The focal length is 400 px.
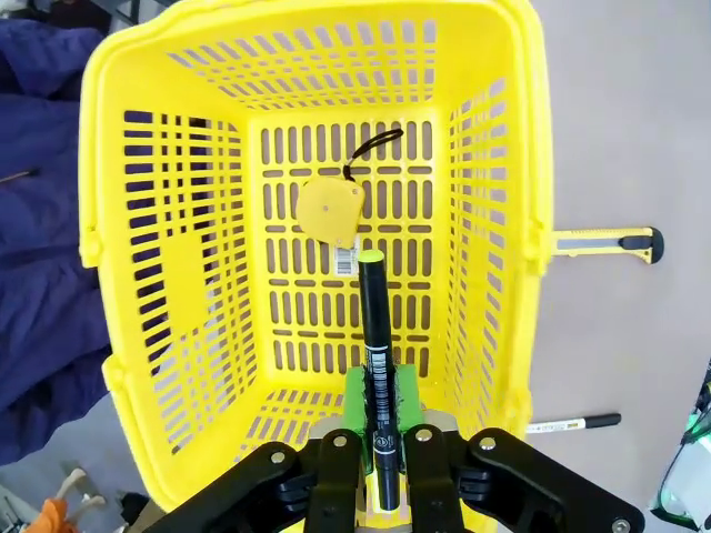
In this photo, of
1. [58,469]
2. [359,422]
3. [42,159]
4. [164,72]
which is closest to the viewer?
[359,422]

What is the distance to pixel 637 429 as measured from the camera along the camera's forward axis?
37.8 centimetres

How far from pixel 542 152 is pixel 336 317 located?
10.70 inches

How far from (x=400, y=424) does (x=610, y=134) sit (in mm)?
357

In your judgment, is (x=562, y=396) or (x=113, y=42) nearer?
(x=113, y=42)

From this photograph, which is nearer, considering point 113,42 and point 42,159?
point 113,42

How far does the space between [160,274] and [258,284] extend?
14.0cm

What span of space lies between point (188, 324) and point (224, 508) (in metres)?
0.24

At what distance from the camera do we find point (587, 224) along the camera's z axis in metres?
0.34

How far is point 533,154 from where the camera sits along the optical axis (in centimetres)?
16.5

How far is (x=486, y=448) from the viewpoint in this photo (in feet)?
0.32

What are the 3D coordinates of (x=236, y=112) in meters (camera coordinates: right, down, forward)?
(-0.105, -0.142, 0.333)

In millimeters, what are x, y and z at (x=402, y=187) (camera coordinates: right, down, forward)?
(44, -75, 356)

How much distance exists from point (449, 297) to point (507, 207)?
16.8cm

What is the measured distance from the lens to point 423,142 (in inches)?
13.72

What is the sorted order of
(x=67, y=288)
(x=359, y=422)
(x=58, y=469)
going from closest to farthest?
(x=359, y=422) → (x=67, y=288) → (x=58, y=469)

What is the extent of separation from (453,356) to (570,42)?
1.048 ft

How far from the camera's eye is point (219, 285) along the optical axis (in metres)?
0.34

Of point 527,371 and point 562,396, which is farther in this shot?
point 562,396

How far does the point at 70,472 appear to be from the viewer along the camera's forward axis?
78.25 inches

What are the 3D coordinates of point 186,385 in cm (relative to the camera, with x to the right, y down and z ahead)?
(-13.4, 9.3, 29.5)

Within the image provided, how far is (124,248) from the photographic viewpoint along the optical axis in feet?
0.76

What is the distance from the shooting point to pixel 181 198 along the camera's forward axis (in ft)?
0.94
